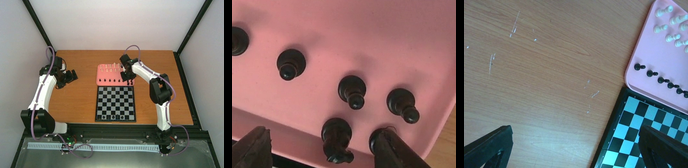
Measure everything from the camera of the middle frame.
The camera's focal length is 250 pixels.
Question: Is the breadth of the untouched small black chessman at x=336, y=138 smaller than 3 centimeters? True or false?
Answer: True.

